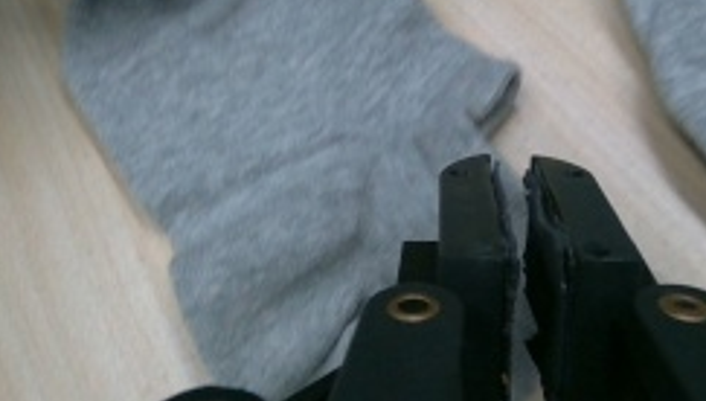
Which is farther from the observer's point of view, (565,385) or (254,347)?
(254,347)

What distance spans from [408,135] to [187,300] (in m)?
0.055

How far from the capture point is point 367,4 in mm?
154

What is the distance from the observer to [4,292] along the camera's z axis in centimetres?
14.7

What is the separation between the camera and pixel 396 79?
142mm

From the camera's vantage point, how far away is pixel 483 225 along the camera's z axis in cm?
7.7

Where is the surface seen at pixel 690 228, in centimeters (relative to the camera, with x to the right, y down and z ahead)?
(6.9, 0.6, 12.1)

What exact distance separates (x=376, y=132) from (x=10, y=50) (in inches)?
4.12

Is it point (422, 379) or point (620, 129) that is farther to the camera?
point (620, 129)

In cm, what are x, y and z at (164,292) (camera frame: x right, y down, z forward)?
(-3.8, 1.9, 14.0)

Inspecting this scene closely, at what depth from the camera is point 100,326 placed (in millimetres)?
139

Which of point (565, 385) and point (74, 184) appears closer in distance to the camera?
point (565, 385)

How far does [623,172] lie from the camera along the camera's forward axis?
0.422ft

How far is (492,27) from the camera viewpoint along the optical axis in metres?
0.151

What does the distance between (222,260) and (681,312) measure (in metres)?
0.092

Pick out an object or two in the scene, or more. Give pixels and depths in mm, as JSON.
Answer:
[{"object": "sock", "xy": [277, 111], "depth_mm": 147}]

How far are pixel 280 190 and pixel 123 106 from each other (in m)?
0.046

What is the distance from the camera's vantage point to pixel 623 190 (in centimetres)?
12.7
